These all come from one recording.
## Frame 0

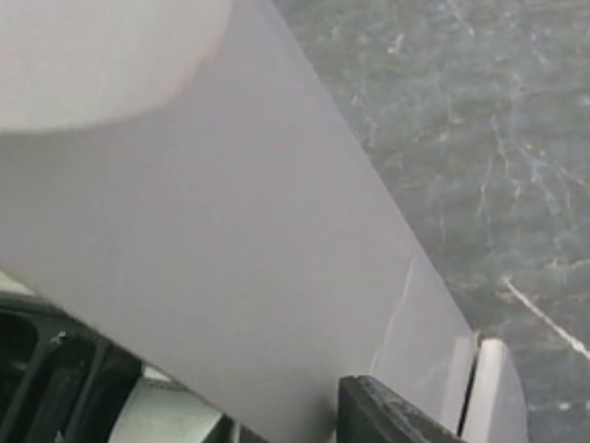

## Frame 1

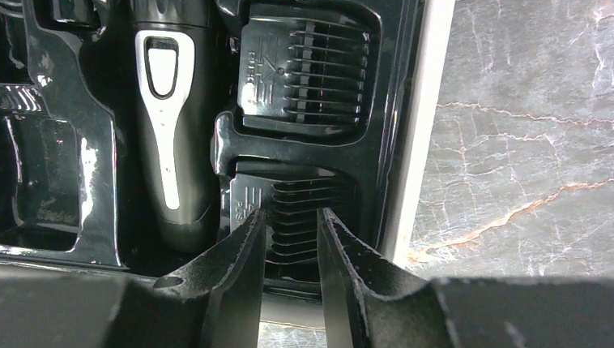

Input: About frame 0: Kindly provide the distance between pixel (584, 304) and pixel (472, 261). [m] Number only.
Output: 0.041
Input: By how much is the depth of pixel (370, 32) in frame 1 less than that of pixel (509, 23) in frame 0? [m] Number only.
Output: 0.251
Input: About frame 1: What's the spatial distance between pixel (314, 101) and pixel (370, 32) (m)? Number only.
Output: 0.032
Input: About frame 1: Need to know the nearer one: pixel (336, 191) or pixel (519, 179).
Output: pixel (336, 191)
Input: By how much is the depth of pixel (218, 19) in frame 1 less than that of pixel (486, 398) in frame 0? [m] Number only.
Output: 0.086
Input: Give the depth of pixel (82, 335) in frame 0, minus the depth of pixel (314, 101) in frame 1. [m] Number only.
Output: 0.154
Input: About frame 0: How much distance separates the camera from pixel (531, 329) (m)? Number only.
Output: 0.298
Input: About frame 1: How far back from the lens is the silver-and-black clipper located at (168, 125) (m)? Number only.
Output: 0.141
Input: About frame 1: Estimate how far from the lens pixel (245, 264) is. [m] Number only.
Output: 0.088
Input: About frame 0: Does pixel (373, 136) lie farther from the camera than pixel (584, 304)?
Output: yep
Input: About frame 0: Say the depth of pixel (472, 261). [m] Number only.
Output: 0.320
